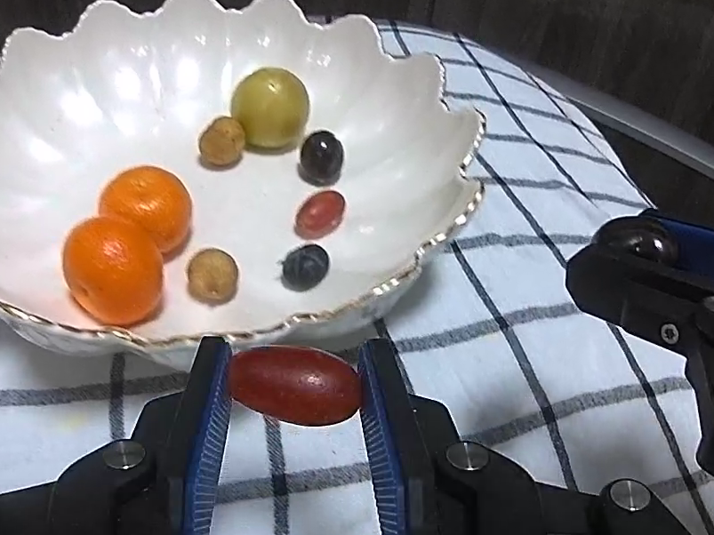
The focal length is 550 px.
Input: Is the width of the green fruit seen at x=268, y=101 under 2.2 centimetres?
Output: No.
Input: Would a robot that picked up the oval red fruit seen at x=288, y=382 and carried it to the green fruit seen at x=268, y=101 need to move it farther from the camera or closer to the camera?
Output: Farther.
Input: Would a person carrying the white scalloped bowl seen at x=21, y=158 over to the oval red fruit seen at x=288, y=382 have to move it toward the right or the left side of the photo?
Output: Right.
